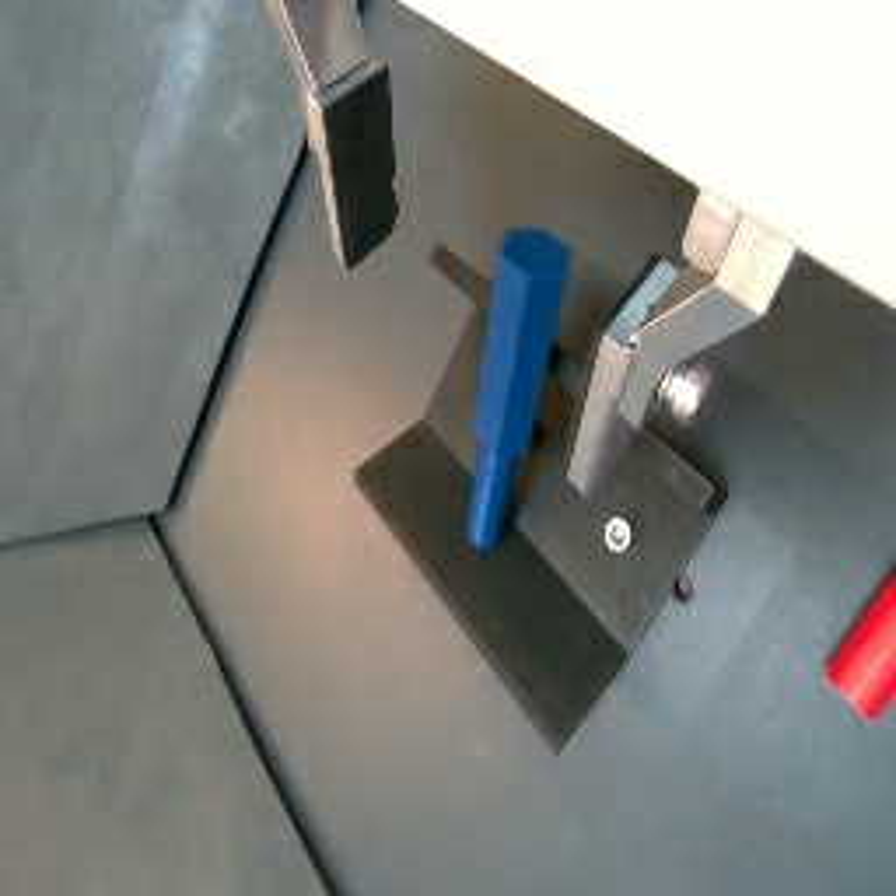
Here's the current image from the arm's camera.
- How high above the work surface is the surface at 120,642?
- roughly 3.6 cm
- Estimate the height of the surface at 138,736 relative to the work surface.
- roughly 4.3 cm
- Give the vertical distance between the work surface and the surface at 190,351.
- roughly 2.0 cm
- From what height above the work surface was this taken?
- roughly 22.3 cm
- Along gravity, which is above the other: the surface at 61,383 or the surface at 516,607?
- the surface at 61,383
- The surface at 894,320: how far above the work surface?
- roughly 0.0 cm
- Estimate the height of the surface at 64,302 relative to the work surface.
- roughly 7.1 cm
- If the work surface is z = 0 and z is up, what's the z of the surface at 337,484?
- roughly 0.0 cm
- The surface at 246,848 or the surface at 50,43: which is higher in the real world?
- the surface at 50,43
